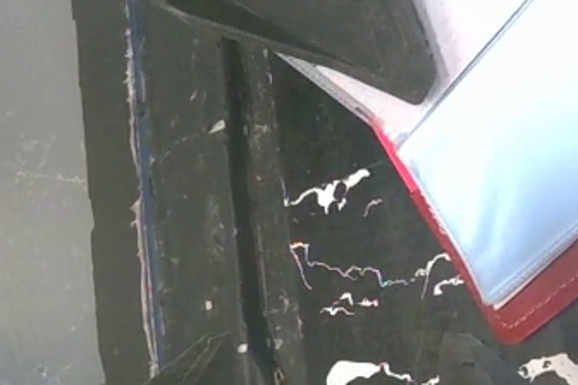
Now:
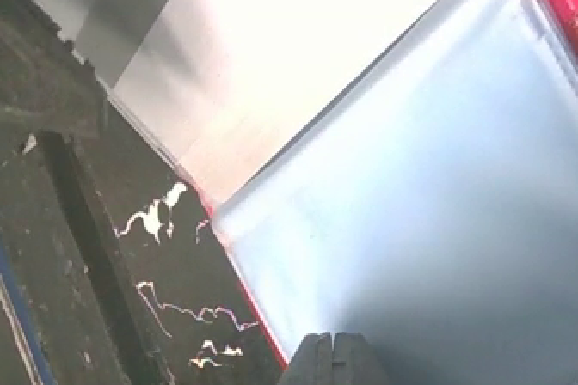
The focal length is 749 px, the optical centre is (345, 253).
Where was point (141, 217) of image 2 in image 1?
[316, 192]
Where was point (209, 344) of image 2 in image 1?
[347, 296]
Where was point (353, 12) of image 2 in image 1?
[562, 67]
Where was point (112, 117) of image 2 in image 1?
[316, 114]
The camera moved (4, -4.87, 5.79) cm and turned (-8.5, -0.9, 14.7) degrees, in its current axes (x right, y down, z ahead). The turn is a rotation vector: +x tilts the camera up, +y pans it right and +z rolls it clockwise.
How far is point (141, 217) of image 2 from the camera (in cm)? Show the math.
Match in image 1: (316, 192)
Lens distortion: small
With the camera's turn undone = (316, 192) rotated by (8.5, 0.9, -14.7) degrees = (298, 87)
Parallax in x = 298 − 141 = 157 px
Pixels from centre = 298 − 345 = -47 px
Depth = (focal length × move right − pixels from centre × move ahead) ÷ parallax = (749 × 4 − (-47) × 5.79) ÷ 157 = (2996 − (-272.13)) ÷ 157 = 3268.13 ÷ 157 = 20.8 cm
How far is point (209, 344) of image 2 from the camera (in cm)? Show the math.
Match in image 1: (347, 296)
Lens distortion: small
With the camera's turn undone = (347, 296) rotated by (8.5, 0.9, -14.7) degrees = (355, 182)
Parallax in y = 182 − 344 = -162 px
Pixels from centre = 182 − 253 = -71 px
Depth = (focal length × move down − pixels from centre × move ahead) ÷ parallax = (749 × (-4.87) − (-71) × 5.79) ÷ (-162) = (-3647.63 − (-411.09)) ÷ (-162) = -3236.54 ÷ (-162) = 20.0 cm
